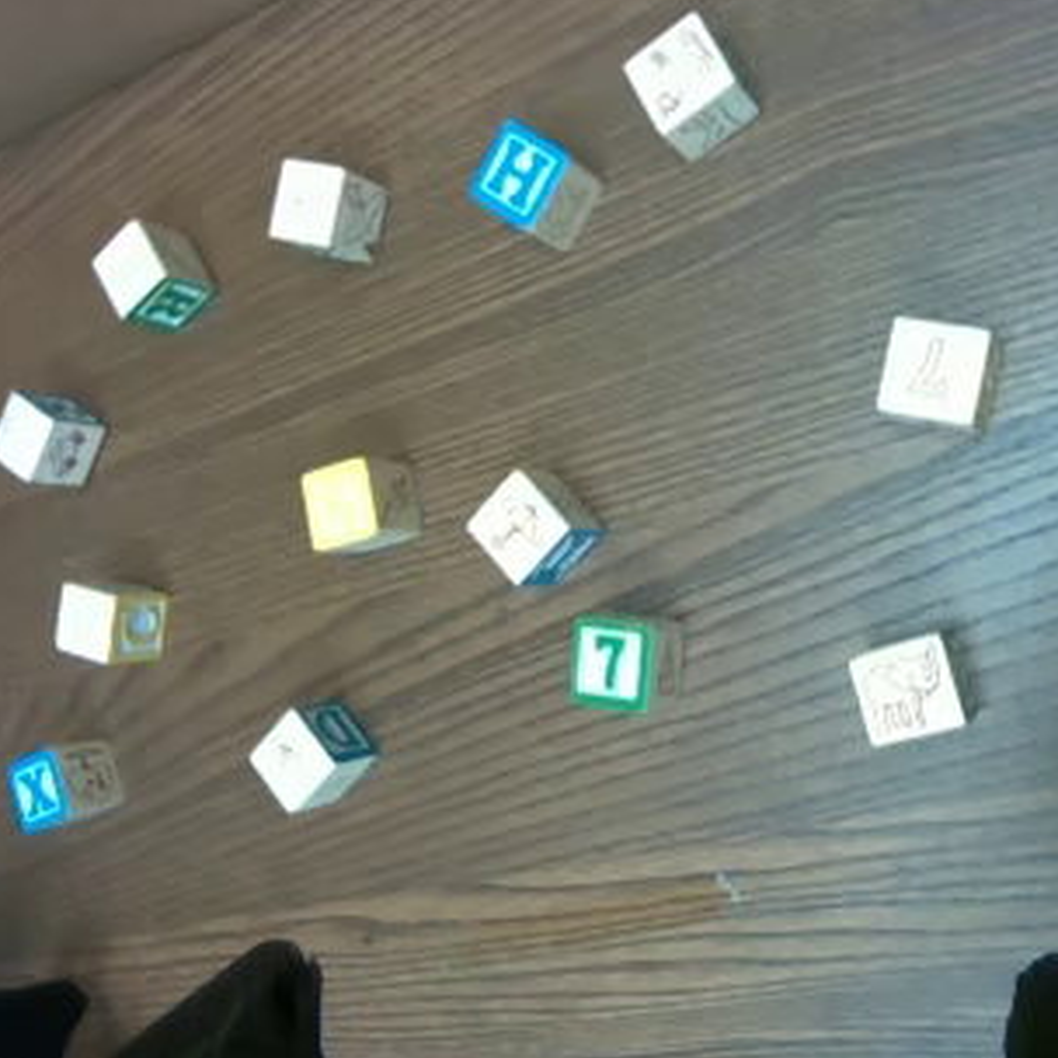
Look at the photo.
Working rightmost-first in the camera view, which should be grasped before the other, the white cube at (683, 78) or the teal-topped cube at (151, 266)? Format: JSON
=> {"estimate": "the white cube"}
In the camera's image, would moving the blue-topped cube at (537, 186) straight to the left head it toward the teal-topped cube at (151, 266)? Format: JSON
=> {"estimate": "yes"}
